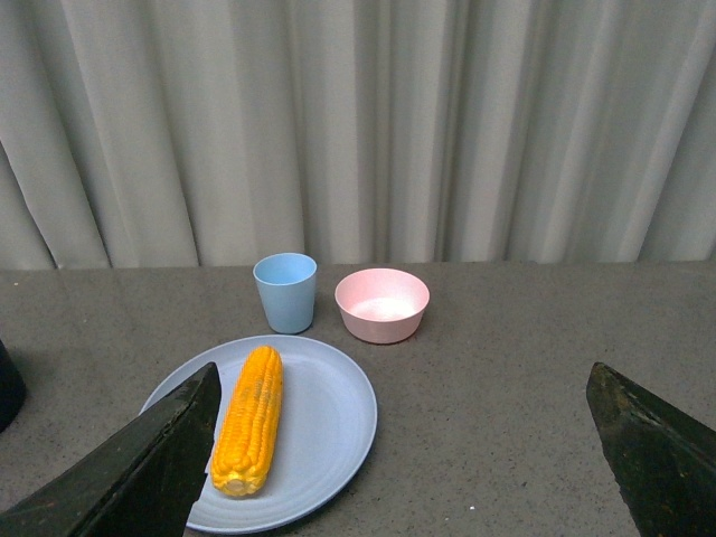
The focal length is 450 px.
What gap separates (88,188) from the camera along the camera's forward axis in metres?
0.67

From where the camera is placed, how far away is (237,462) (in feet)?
1.15

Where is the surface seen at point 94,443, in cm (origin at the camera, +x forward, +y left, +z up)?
(42.7, 25.5, -16.4)

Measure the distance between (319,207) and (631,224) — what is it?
1.626 feet

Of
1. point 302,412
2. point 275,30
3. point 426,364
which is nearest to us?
point 302,412

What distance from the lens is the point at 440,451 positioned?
413mm

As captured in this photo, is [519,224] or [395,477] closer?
[395,477]

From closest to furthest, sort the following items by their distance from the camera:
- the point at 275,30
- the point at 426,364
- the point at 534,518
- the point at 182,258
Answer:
the point at 534,518 → the point at 426,364 → the point at 275,30 → the point at 182,258

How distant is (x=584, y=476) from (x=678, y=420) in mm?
370

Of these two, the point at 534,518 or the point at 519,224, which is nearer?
the point at 534,518

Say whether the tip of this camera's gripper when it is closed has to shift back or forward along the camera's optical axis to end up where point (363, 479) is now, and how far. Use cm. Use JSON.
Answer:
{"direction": "forward", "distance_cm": 28.8}

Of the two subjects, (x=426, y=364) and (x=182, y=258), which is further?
(x=182, y=258)

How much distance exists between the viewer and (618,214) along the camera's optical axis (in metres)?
0.71

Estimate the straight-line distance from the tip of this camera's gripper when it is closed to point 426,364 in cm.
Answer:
43.1

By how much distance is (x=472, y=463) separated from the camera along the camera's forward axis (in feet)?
1.31

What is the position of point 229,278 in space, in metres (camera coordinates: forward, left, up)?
(0.693, 0.200, -0.006)

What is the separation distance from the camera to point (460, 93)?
63.5 centimetres

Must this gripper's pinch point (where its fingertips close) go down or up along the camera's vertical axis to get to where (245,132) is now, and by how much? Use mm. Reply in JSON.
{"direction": "up", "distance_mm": 215}

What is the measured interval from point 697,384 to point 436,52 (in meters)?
0.50

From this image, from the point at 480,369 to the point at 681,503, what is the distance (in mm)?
448

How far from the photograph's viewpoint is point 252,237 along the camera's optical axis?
0.70m

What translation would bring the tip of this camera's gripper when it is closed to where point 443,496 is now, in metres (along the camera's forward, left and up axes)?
(0.273, -0.064, -0.165)

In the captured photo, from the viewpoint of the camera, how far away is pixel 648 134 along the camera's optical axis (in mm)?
639

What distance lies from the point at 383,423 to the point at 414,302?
0.19 metres

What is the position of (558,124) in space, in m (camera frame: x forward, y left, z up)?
(0.642, -0.290, 0.216)

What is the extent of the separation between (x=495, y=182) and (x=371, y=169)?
7.39 inches

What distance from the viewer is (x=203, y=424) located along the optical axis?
88mm
